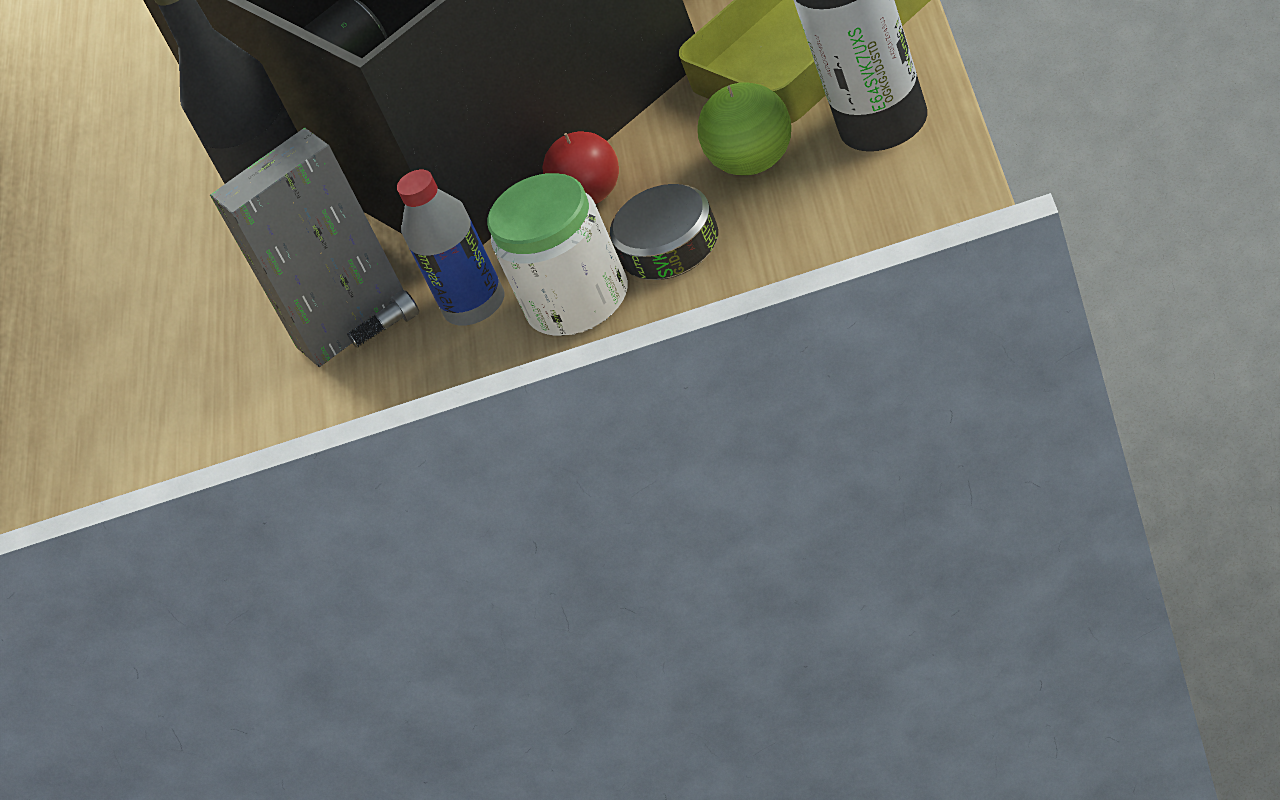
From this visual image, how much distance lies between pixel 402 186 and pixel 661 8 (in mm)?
317

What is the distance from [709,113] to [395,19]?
1.596 ft

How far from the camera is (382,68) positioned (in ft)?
6.76

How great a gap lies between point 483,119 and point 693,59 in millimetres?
219

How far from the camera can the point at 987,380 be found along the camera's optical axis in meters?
1.73

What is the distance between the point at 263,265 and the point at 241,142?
13.2 centimetres

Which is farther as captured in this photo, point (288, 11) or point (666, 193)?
point (288, 11)

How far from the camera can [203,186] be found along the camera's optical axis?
239.5 cm

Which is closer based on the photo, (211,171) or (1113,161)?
(211,171)

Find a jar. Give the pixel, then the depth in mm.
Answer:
(556, 254), 2019 mm

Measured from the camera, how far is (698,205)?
6.862 feet

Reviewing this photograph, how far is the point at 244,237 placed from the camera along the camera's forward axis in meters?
2.06

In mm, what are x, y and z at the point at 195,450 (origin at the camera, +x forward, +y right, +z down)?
(2131, -368, 42)

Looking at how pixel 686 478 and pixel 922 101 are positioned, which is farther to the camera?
pixel 922 101

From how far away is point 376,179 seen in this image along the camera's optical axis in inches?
86.68

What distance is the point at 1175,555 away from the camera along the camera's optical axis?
2.77 metres

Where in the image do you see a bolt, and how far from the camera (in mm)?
[385,318], 2146 mm

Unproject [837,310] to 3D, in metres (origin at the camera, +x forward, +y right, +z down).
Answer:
(1.670, 0.128, -0.058)

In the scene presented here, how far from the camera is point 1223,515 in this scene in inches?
109.67
